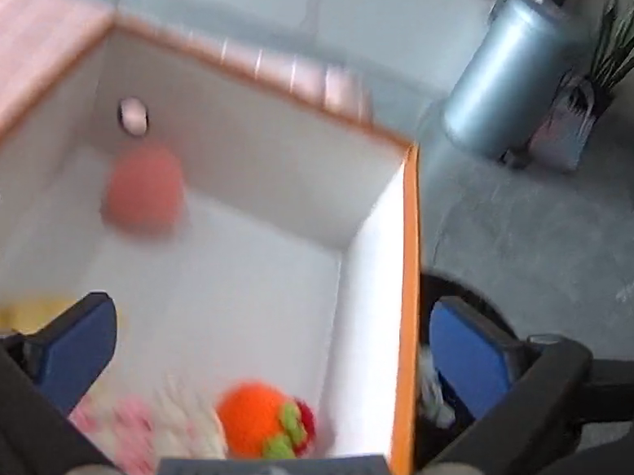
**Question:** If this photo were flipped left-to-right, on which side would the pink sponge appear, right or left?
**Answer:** Right.

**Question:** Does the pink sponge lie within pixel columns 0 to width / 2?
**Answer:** Yes.

